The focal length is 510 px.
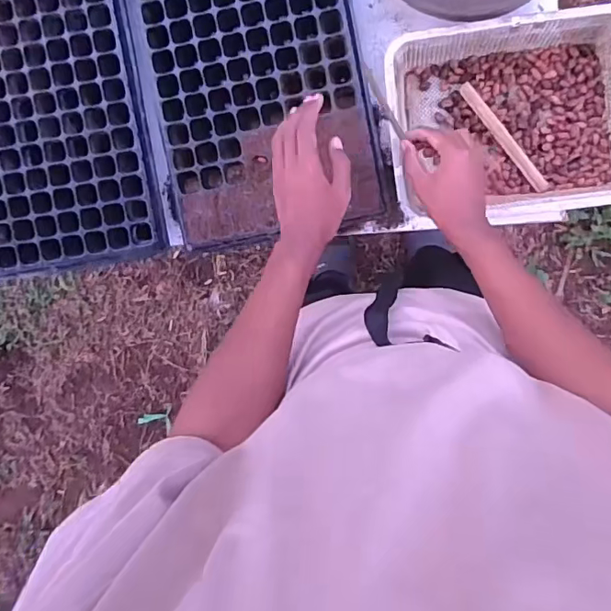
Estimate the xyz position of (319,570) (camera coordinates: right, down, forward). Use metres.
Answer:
(0.006, 0.102, 0.220)

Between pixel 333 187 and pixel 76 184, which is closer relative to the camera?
pixel 333 187

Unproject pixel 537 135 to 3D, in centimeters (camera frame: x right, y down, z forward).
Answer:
(29.4, -21.7, 60.6)

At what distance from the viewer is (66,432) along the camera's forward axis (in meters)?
1.74

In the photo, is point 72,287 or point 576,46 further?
point 72,287

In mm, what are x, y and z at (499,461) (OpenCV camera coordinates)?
(97, 75, 265)

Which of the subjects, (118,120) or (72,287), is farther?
(72,287)

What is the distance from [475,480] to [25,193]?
26.29 inches

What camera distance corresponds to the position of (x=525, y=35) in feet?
1.78

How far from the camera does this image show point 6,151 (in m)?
0.67

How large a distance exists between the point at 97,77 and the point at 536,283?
0.58m

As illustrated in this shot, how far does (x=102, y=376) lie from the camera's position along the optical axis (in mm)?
1657

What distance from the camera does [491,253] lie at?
18.43 inches

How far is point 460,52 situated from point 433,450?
524 mm

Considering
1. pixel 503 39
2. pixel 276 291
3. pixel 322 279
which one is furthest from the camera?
pixel 322 279

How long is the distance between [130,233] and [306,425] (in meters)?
0.47

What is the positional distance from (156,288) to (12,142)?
903 millimetres

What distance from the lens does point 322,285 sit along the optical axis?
4.346ft

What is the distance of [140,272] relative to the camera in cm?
155.2

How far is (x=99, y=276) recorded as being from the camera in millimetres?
1569

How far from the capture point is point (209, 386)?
1.345ft

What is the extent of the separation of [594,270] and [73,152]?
1.21m

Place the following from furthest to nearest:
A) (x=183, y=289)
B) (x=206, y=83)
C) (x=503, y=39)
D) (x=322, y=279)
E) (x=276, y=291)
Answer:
1. (x=183, y=289)
2. (x=322, y=279)
3. (x=206, y=83)
4. (x=503, y=39)
5. (x=276, y=291)
